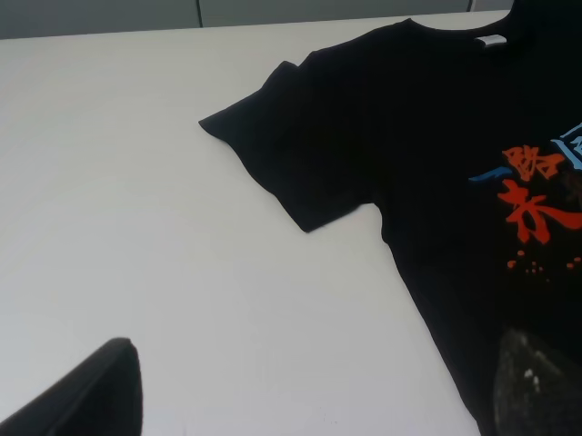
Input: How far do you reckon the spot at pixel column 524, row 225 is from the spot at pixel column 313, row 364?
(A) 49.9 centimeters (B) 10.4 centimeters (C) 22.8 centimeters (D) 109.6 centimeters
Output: (C)
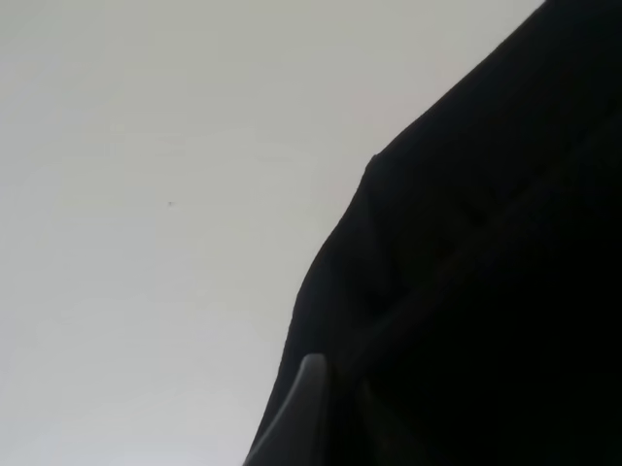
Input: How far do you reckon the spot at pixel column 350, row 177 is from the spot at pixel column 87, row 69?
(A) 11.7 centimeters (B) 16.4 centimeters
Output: (B)
